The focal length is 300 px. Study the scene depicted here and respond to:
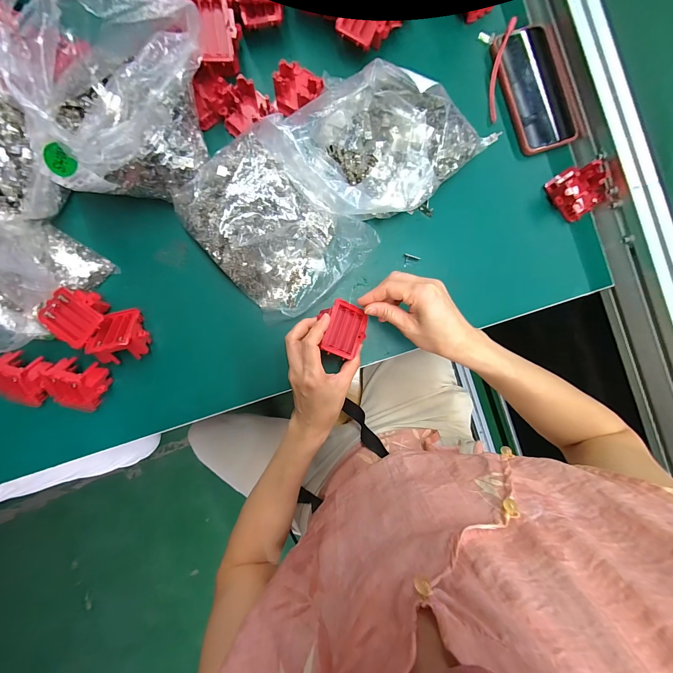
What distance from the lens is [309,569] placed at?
0.27m

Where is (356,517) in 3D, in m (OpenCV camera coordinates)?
(0.020, 0.185, 0.299)

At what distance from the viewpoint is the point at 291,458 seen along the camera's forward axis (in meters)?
0.36

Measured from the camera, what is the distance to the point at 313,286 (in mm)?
402

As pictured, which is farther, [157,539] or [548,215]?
[157,539]

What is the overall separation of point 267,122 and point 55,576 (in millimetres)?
1671

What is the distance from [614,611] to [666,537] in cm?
6.8

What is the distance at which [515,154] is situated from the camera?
423 mm

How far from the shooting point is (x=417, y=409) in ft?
1.67

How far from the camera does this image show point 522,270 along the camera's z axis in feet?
1.50

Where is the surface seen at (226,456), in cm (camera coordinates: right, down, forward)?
(-23.2, 25.3, 61.9)

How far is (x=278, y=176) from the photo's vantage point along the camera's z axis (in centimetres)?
36.5

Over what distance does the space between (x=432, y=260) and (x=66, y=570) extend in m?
1.60

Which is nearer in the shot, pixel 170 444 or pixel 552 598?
pixel 552 598

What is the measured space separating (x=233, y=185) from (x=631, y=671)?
18.78 inches

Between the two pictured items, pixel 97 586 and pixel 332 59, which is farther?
pixel 97 586

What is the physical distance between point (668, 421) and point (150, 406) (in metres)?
0.71

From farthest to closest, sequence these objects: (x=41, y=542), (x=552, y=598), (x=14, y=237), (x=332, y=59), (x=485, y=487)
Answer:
1. (x=41, y=542)
2. (x=332, y=59)
3. (x=14, y=237)
4. (x=485, y=487)
5. (x=552, y=598)

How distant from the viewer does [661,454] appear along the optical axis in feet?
1.42

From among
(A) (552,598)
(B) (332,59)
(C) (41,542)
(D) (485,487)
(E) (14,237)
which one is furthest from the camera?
(C) (41,542)

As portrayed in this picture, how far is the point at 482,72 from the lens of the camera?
0.43 m

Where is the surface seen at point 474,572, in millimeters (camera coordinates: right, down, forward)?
(95, 163, 203)

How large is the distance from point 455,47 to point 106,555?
1.73 meters
